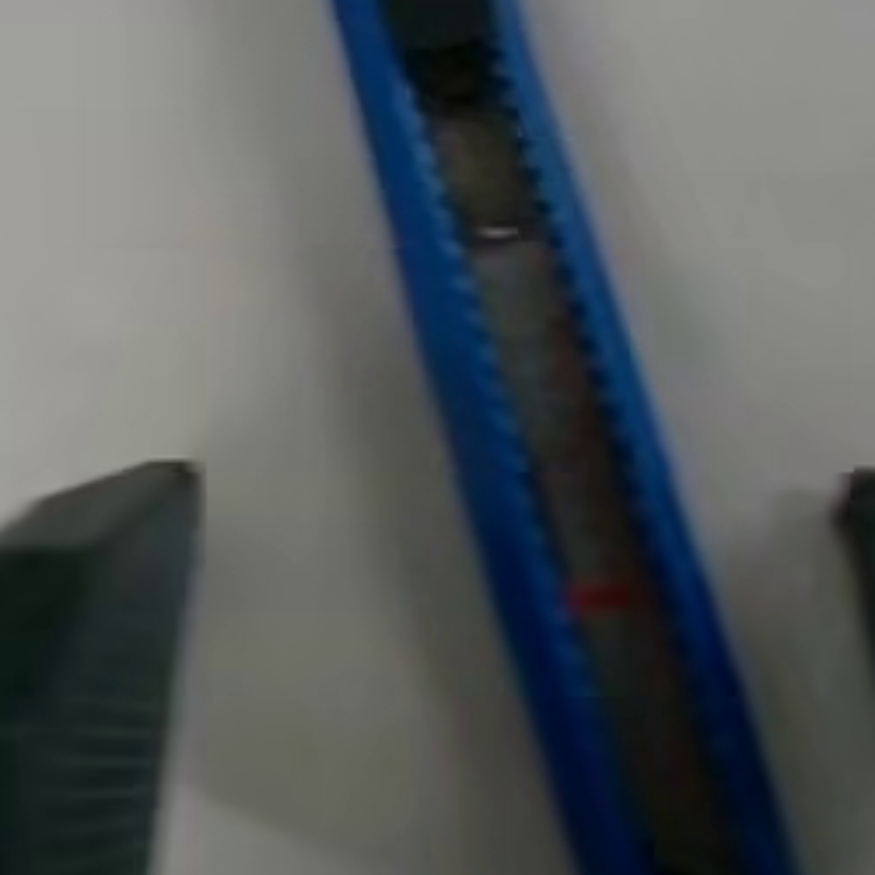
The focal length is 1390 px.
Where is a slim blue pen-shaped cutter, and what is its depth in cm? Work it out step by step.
Position in the image: (607, 607)
Opposite edges: (458, 456), (645, 398)
Size in pixels = sqrt((645 - 458)^2 + (456 - 398)^2) = 196 px
Actual size: about 1.5 cm
Distance from the camera = focal length * actual size / size in pixels = 1390 * 1.5 / 196 = 10.6 cm
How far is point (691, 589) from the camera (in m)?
0.10
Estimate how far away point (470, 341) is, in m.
0.11
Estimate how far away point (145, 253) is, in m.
0.12
